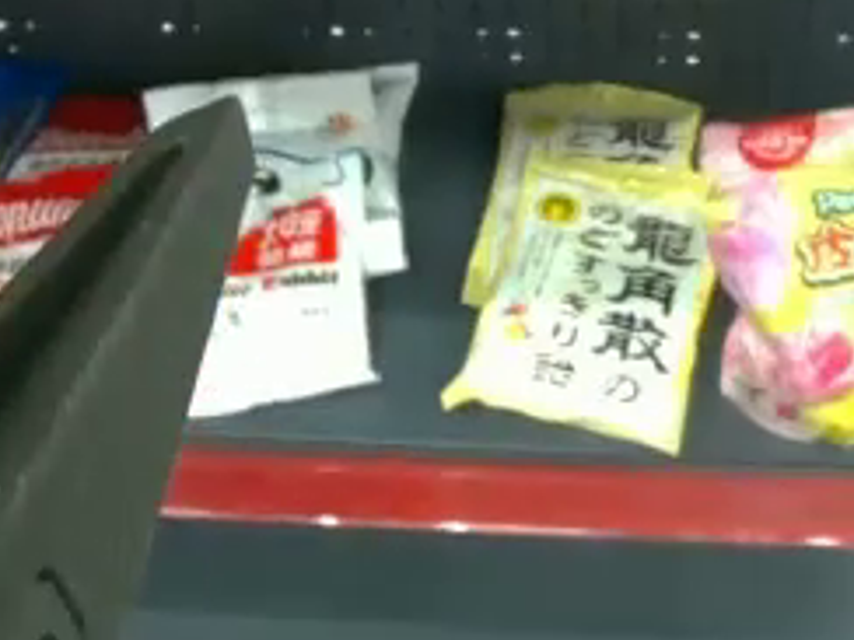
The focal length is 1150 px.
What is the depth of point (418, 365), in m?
0.66
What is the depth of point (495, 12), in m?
0.79
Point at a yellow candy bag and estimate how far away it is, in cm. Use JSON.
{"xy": [589, 320], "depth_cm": 65.8}
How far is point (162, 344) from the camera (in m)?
0.10
